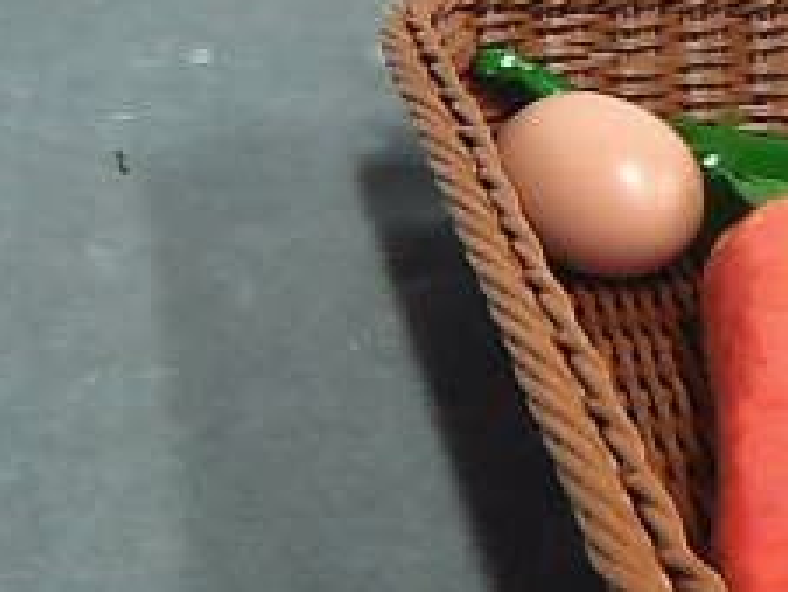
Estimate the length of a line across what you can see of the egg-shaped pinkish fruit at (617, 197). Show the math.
Real size ≈ 5.1 cm
Edge pixels: (565, 93), (654, 272)
Size in the image = √((654 - 565)² + (272 - 93)²) = 200 px
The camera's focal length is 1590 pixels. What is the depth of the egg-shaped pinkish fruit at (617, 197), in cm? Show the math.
Distance from the camera = focal length × real size / size in the image = 1590 × 5.1 / 200 = 40.5 cm
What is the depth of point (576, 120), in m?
0.397
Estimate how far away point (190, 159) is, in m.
0.486
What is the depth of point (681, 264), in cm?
41.5
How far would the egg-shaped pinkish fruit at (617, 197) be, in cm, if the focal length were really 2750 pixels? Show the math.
Distance from the camera = focal length × real size / size in the image = 2750 × 5.1 / 200 = 70.1 cm
